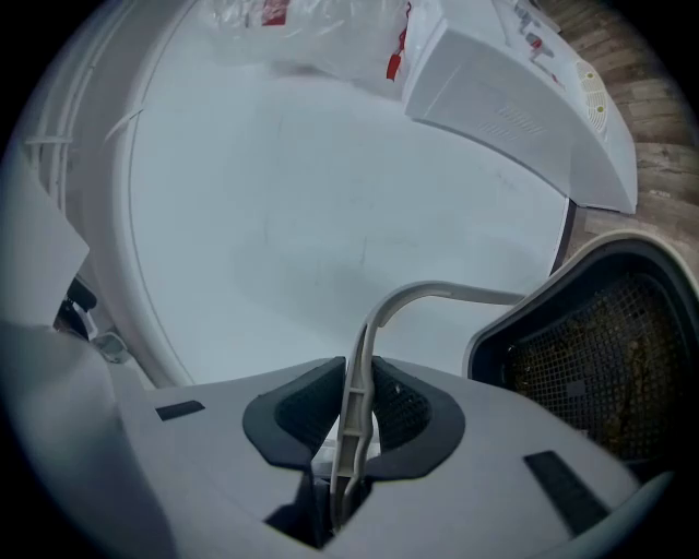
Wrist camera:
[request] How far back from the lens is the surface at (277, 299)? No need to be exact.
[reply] 50 cm
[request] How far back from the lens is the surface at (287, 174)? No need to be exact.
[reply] 36 cm
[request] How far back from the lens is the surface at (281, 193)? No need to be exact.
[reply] 38 cm
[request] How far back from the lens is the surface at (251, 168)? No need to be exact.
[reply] 35 cm
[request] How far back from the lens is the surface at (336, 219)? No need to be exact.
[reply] 41 cm
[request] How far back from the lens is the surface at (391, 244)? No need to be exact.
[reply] 43 cm
